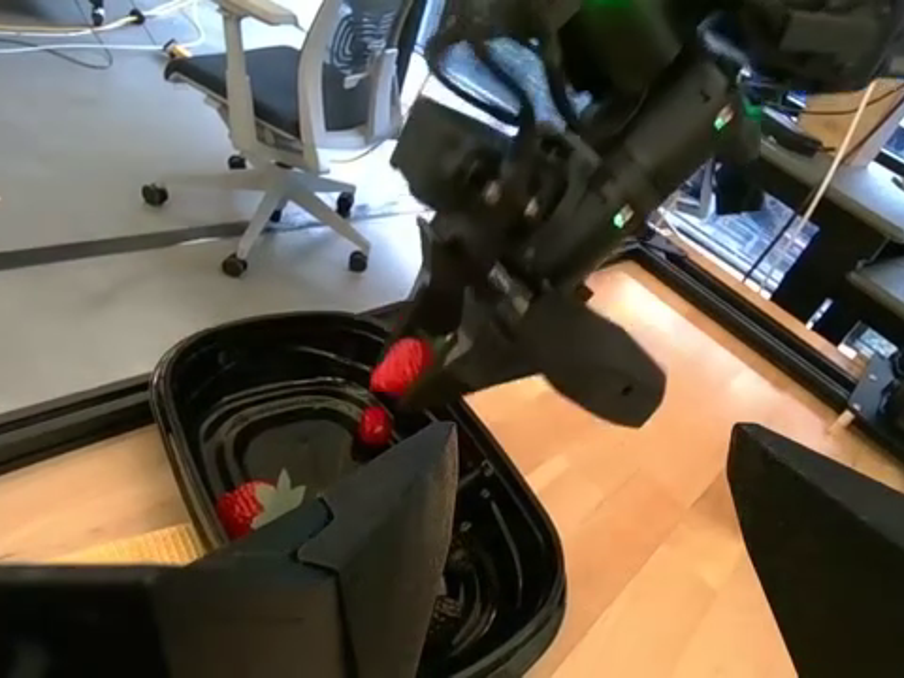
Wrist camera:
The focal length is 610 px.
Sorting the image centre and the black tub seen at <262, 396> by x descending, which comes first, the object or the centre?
the centre
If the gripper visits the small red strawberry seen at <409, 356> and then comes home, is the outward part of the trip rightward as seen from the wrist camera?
no
